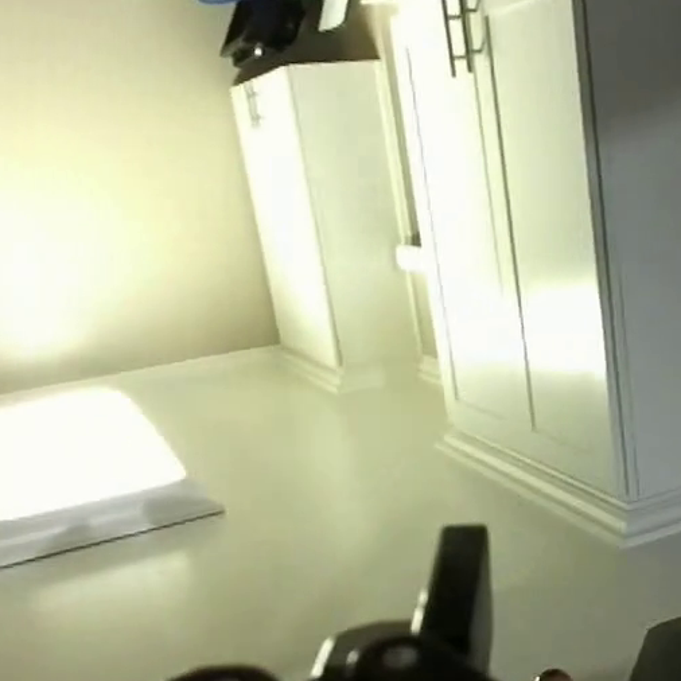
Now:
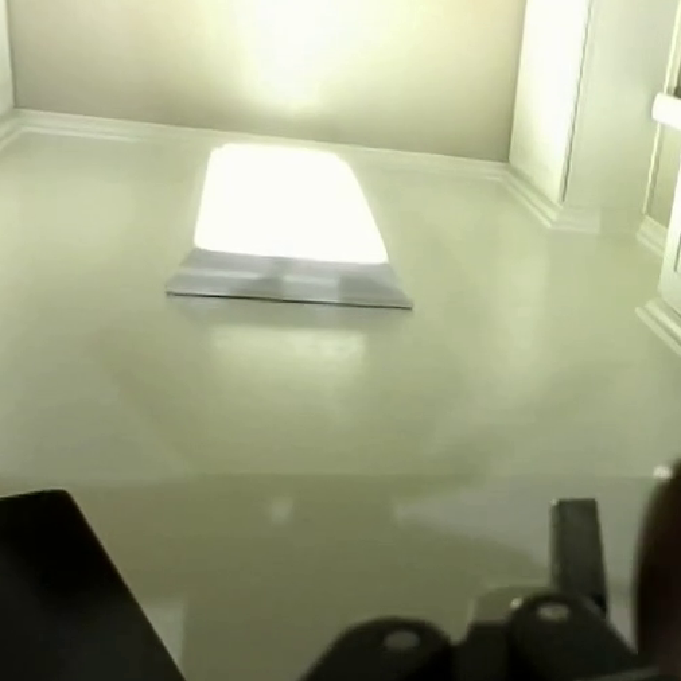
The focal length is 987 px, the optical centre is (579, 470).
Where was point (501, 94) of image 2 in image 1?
[254, 283]
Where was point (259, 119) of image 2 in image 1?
[19, 375]
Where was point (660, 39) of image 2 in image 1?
[383, 198]
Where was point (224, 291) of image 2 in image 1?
[31, 554]
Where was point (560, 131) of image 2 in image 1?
[318, 301]
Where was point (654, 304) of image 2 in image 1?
[450, 436]
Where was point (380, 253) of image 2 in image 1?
[177, 468]
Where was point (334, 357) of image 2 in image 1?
[160, 581]
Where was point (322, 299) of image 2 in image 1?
[132, 530]
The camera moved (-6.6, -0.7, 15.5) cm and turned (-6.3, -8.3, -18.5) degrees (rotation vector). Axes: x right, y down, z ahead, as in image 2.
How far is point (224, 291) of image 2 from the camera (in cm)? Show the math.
Same point in image 1: (31, 554)
Lens distortion: small
With the camera's turn undone = (31, 554) rotated by (6.3, 8.3, 18.5) degrees = (219, 300)
Disparity in y = 300 − 291 = 9 px, too small to triangulate
Estimated depth ≈ 225.5 cm
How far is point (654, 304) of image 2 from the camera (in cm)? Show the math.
Same point in image 1: (450, 436)
Lens distortion: small
With the camera's turn undone = (450, 436) rotated by (6.3, 8.3, 18.5) degrees = (626, 312)
Disparity in x = 626 − 654 = -28 px
Pixels from centre = 626 − 579 = 47 px
Depth = (focal length × move right − pixels from centre × move ahead) / disparity = (987 × (-6.6) − 47 × 15.5) / (-28) = (-6514.2 − 728.5) / (-28) = -7242.7 / (-28) = 258.7 cm
